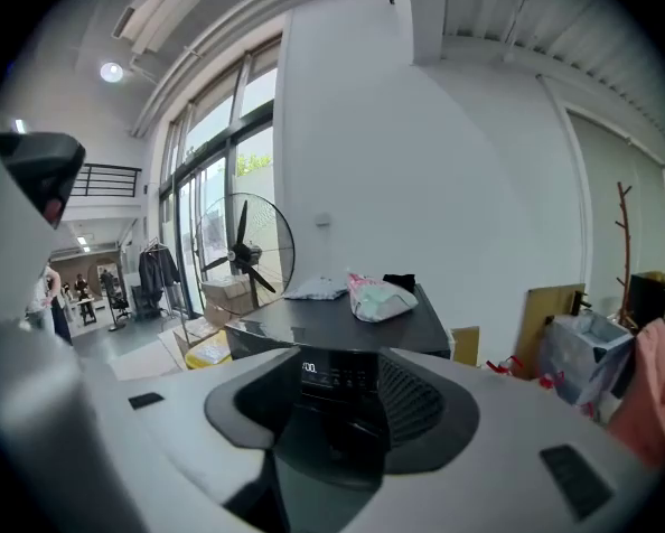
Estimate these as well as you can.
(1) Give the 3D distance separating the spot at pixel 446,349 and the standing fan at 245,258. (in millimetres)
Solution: 1182
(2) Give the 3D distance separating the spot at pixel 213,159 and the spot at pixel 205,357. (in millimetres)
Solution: 2783
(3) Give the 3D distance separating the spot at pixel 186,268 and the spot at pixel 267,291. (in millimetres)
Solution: 2752
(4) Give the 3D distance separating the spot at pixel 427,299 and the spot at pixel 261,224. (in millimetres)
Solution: 1280
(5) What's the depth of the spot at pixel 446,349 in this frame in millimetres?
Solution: 269
